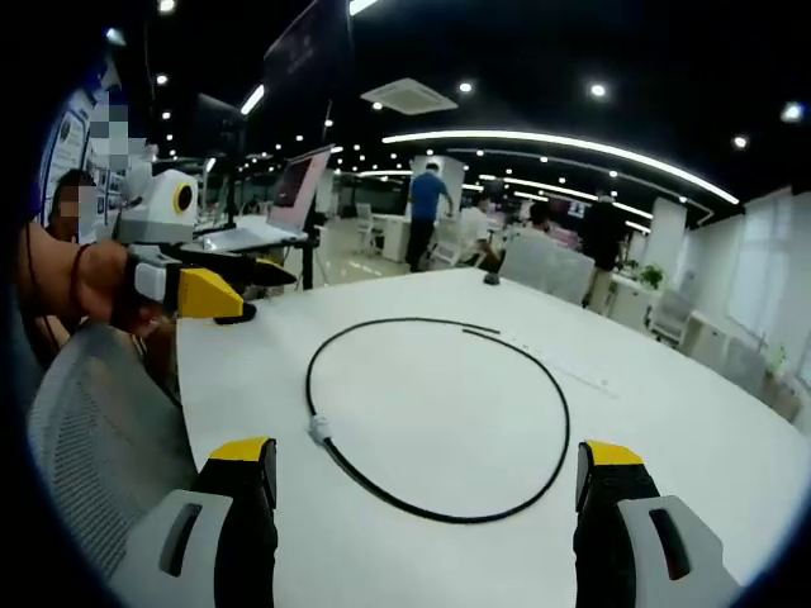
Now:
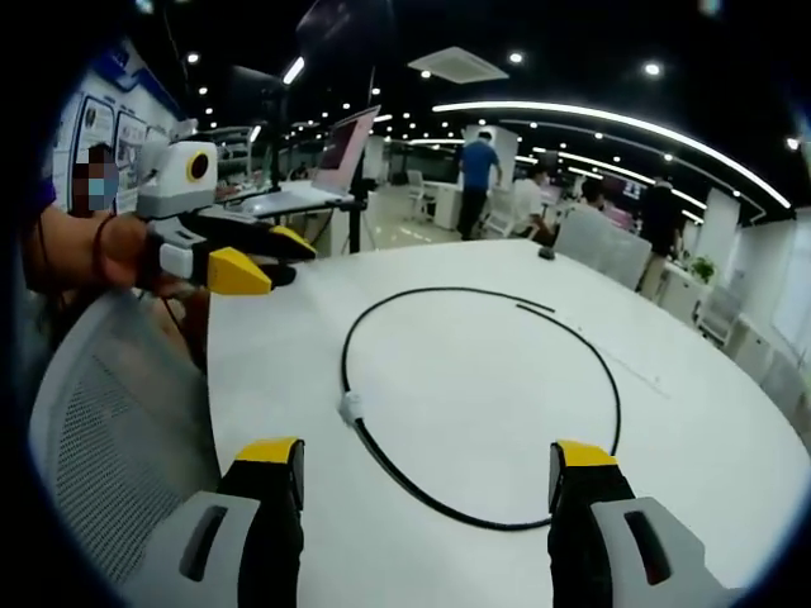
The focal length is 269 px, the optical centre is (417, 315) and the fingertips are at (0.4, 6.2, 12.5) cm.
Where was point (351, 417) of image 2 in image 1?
[319, 437]
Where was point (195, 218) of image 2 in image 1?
[176, 249]
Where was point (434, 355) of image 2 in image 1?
[390, 380]
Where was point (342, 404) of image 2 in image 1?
[311, 426]
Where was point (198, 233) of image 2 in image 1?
[175, 258]
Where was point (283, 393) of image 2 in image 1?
[254, 419]
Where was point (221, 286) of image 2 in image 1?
[191, 307]
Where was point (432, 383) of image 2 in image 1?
[391, 404]
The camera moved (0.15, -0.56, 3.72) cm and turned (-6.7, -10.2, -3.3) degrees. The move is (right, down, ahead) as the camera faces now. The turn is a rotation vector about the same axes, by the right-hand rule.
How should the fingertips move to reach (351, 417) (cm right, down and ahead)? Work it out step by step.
In image 1: (319, 437)
Lens distortion: too large to triangulate
Depth by eye ≈ 24.7 cm
Right of the camera ≈ -6.5 cm
Down from the camera ≈ 10.1 cm
Offset = (right, down, depth) − fingertips = (-6.5, 10.1, 24.7) − (0.4, 6.2, 12.5) = (-6.9, 3.9, 12.2) cm
Between the fingers? no
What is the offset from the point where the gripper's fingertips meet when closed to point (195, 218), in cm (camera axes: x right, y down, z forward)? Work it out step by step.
In image 1: (176, 249)
Lens distortion: too large to triangulate
Depth by eye ≈ 16.8 cm
Right of the camera ≈ -19.8 cm
Down from the camera ≈ -8.7 cm
Offset = (right, down, depth) − fingertips = (-19.8, -8.7, 16.8) − (0.4, 6.2, 12.5) = (-20.2, -14.9, 4.3) cm
Between the fingers? no
